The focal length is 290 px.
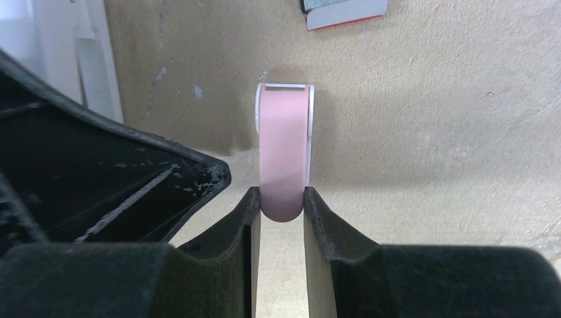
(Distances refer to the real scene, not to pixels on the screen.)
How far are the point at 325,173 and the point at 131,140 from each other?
105 millimetres

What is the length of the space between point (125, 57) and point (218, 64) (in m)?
0.052

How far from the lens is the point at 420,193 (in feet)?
0.557

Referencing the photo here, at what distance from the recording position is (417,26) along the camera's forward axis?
0.137 m

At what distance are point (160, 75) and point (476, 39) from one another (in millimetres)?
162

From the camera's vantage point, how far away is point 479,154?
15.8cm

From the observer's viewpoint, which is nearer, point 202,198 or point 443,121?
point 202,198

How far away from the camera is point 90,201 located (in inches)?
3.63

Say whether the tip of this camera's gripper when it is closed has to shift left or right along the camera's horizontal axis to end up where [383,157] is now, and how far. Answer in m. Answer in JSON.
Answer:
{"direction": "right", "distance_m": 0.057}

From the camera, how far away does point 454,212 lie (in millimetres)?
173

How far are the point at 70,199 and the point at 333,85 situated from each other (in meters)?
0.123

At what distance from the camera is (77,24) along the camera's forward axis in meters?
0.126

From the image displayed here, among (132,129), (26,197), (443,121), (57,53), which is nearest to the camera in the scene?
(26,197)

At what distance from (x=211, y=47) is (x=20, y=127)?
0.095 m

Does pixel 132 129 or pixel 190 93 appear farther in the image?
pixel 190 93

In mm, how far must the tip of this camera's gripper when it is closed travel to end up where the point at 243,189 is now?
39

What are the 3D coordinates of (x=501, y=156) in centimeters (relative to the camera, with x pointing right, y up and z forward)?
(12.0, 0.4, 15.7)

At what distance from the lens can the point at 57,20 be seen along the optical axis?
0.115 m

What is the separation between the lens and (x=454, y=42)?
0.138m

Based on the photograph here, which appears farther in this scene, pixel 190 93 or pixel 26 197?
pixel 190 93

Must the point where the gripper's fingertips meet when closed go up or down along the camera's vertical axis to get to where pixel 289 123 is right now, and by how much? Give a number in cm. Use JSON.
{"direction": "up", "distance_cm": 3.3}

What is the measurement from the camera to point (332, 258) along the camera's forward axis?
0.061 meters

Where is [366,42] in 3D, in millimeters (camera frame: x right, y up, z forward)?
(40, 60, 141)

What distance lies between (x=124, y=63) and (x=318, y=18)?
10.6 cm

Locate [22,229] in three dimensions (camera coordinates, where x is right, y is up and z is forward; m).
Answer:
(-0.064, -0.016, 0.069)

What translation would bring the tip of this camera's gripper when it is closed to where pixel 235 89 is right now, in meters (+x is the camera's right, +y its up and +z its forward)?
(-0.026, 0.056, 0.006)

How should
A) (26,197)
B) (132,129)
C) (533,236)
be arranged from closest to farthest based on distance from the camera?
(26,197) < (132,129) < (533,236)
